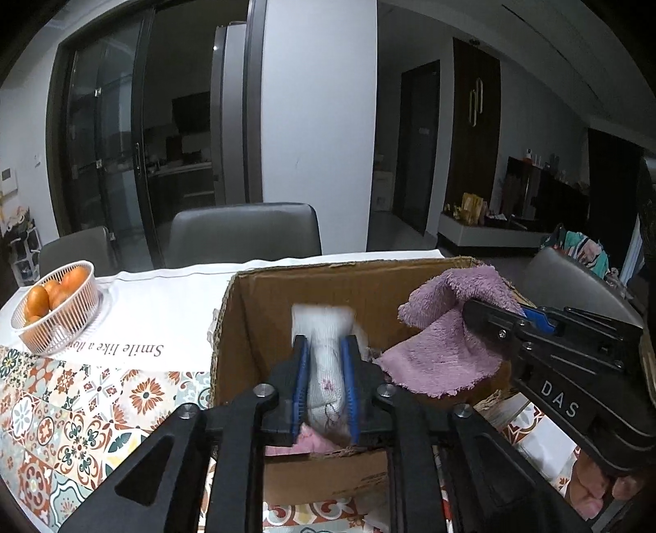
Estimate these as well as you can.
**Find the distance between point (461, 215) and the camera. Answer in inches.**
81.7in

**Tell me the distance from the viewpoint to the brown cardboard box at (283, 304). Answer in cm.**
21.1cm

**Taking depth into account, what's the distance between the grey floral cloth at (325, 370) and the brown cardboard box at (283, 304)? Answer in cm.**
11.5cm

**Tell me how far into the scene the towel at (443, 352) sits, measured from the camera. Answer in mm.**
153mm

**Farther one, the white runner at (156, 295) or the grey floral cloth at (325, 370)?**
the white runner

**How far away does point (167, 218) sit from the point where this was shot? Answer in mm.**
2850mm

